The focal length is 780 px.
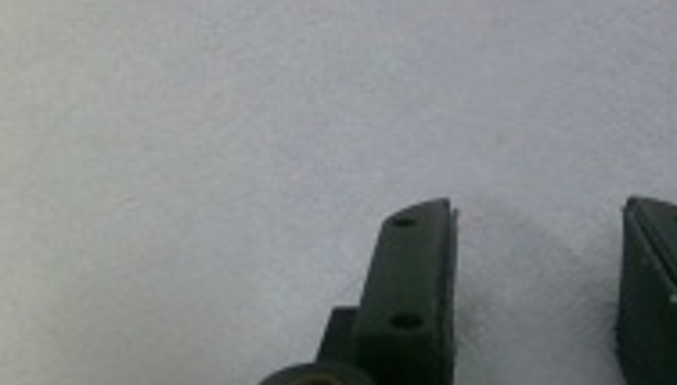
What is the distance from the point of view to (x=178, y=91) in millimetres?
151

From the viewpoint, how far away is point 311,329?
11.2 cm

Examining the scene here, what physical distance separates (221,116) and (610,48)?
68mm

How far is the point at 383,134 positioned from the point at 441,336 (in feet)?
0.190

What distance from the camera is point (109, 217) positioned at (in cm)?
13.8

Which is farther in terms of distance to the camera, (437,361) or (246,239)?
(246,239)

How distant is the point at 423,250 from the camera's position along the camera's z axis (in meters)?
0.088

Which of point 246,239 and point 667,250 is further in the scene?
point 246,239

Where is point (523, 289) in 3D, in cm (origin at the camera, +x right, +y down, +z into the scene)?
(2.5, 1.3, 10.4)

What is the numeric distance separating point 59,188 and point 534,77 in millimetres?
84

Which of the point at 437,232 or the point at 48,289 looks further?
the point at 48,289

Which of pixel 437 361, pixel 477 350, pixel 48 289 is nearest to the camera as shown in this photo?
pixel 437 361

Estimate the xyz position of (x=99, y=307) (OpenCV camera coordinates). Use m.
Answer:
(-0.036, 0.018, 0.126)

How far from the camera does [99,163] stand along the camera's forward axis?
5.78 inches

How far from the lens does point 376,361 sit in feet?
0.242

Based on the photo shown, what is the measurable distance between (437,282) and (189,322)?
0.051 m

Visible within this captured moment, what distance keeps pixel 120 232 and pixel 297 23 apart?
50 mm

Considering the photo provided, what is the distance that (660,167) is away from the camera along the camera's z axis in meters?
0.108

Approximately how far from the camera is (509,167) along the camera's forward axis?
0.118 metres

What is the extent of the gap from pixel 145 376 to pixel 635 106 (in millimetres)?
83

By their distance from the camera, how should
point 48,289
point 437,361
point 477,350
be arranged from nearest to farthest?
1. point 437,361
2. point 477,350
3. point 48,289

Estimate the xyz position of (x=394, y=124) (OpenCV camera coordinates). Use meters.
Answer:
(0.010, -0.011, 0.130)

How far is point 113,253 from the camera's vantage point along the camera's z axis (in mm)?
132
